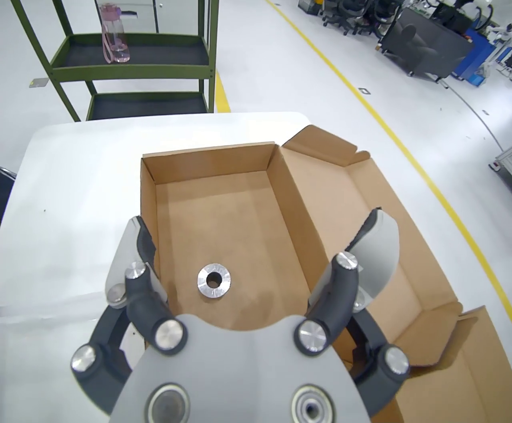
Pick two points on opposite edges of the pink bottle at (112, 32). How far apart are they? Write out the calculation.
Physical span ≈ 9.4 cm
Endpoints: (101, 35), (124, 31)
Span in pixels = √((124 - 101)² + (35 - 31)²) = 23 px
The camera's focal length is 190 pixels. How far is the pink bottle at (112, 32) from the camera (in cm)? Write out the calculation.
Depth = focal length × physical span / span in pixels = 190 × 9.4 / 23 = 77.7 cm
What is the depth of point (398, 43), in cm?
234.3
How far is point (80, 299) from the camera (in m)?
0.23
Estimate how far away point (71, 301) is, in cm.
23.0
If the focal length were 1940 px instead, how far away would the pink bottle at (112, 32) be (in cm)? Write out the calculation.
Depth = focal length × physical span / span in pixels = 1940 × 9.4 / 23 = 792.9 cm
